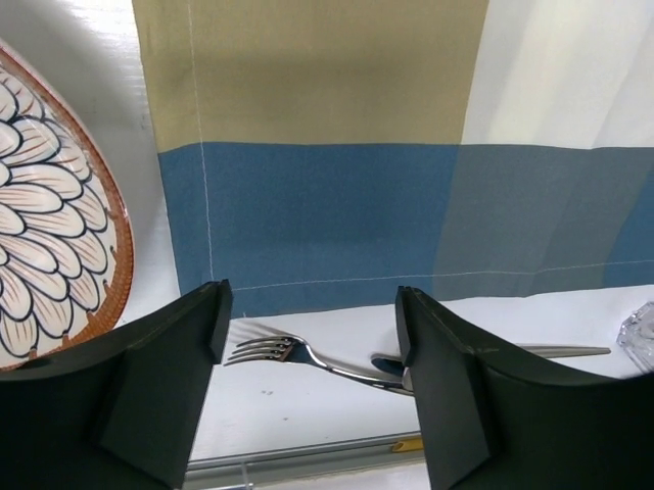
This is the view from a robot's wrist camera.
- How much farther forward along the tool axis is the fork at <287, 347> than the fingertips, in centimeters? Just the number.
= 4.4
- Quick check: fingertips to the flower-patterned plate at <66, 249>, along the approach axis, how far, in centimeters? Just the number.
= 4.3
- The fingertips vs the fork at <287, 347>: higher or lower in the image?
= higher
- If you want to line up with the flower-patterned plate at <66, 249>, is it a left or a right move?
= left
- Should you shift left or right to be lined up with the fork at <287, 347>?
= left
